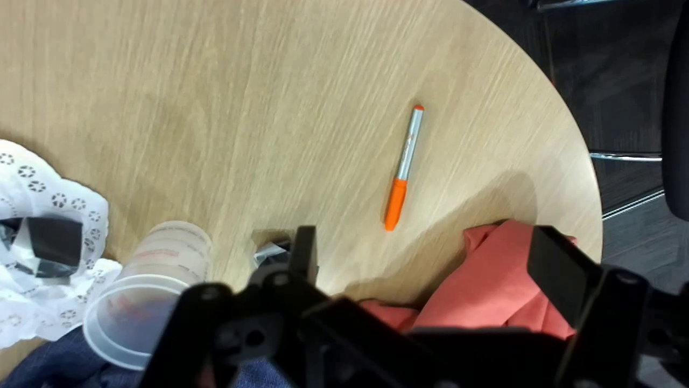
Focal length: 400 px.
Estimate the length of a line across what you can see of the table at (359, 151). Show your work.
Physical size: about 53.9 cm
Edge pixels: (34, 151), (586, 151)
Apparent size = 586 - 34 = 552 px
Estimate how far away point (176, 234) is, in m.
0.369
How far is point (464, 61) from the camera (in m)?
0.363
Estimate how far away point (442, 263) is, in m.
0.474
